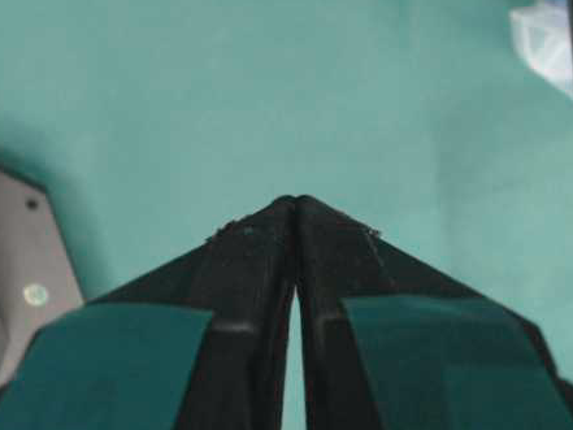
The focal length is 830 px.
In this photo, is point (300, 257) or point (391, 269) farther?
point (300, 257)

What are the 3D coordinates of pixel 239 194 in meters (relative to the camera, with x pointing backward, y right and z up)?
(-0.410, -0.023, 0.010)

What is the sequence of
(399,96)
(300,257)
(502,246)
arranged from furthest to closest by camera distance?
(502,246) → (399,96) → (300,257)

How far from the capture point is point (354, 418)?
0.09m

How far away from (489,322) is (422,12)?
0.31 meters

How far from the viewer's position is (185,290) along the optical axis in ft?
0.36

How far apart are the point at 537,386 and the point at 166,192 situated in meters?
0.33

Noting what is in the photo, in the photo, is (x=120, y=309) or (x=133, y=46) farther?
(x=133, y=46)

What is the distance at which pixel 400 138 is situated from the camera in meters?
0.41

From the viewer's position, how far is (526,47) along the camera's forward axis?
0.38 m

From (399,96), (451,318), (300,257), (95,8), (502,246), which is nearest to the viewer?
(451,318)

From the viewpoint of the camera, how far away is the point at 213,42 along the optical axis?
0.38m

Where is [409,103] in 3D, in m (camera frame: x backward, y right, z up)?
(-0.402, 0.060, 0.054)

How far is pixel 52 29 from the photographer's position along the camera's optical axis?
1.200ft

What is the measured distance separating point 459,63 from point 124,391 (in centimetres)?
33.6

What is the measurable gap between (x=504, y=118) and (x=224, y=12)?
0.15 metres

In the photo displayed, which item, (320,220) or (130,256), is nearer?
(320,220)

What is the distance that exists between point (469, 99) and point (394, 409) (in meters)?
0.34

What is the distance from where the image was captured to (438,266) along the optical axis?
443 millimetres

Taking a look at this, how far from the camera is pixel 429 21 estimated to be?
386mm

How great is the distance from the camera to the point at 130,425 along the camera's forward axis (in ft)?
0.28

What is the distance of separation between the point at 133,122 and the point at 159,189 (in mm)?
36

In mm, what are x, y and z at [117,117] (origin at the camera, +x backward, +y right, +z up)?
(-386, -79, 46)
